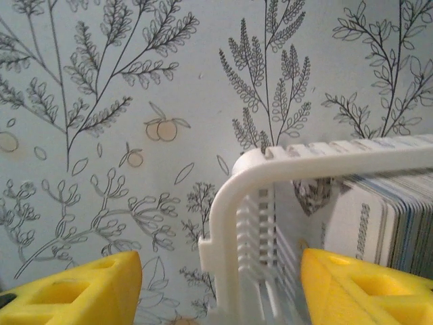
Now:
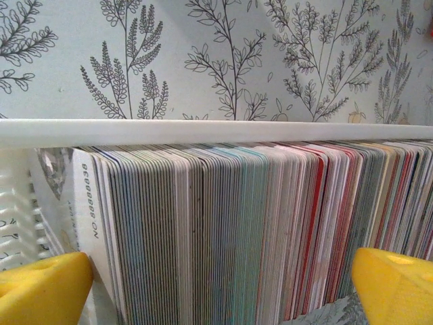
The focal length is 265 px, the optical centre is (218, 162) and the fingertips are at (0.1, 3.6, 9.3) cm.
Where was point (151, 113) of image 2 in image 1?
[289, 95]
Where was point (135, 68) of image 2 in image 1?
[274, 44]
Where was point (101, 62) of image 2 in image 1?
[239, 43]
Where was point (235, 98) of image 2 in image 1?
[396, 70]
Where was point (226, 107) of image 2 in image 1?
[383, 82]
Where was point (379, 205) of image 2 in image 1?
out of view
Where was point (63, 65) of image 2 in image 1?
[203, 50]
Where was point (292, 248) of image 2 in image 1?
out of view
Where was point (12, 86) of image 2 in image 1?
[161, 76]
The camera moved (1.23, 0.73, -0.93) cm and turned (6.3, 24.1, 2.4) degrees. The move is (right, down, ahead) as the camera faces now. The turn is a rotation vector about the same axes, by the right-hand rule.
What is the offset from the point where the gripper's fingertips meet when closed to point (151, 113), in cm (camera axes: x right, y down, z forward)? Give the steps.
Same point in image 1: (289, 95)
Lens distortion: small
Corrected for the turn = (289, 95) rotated by (-6.3, -24.1, -2.4) degrees = (173, 126)
Shift in x = 173 - 151 = 22 px
Pixels from centre = 173 - 218 = -45 px
Depth = (focal length * move right - pixels from centre * move ahead) / shift = (265 * 1.23 - (-45) * (-0.93)) / 22 = (325.95 - 41.85) / 22 = 284.1 / 22 = 12.9 cm
Right of the camera = (x - centre x) * depth / focal length = (151 - 218) * 12.9 / 265 = -3.3 cm
Down from the camera = (y - centre y) * depth / focal length = (113 - 162) * 12.9 / 265 = -2.4 cm
Offset = (right, down, depth) - fingertips = (-3.3, -2.4, 12.9) - (0.1, 3.6, 9.3) = (-3.4, -6.0, 3.6) cm
Is that point where the fingertips would close? no
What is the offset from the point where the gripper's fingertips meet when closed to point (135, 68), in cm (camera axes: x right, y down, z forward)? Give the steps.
Same point in image 1: (274, 44)
Lens distortion: small
Corrected for the turn = (274, 44) rotated by (-6.3, -24.1, -2.4) degrees = (157, 77)
Shift in x = 157 - 135 = 22 px
Pixels from centre = 157 - 218 = -61 px
Depth = (focal length * move right - pixels from centre * move ahead) / shift = (265 * 1.23 - (-61) * (-0.93)) / 22 = (325.95 - 56.73) / 22 = 269.22 / 22 = 12.2 cm
Right of the camera = (x - centre x) * depth / focal length = (135 - 218) * 12.2 / 265 = -3.8 cm
Down from the camera = (y - centre y) * depth / focal length = (68 - 162) * 12.2 / 265 = -4.3 cm
Offset = (right, down, depth) - fingertips = (-3.8, -4.3, 12.2) - (0.1, 3.6, 9.3) = (-3.9, -7.9, 2.9) cm
Is that point where the fingertips would close? no
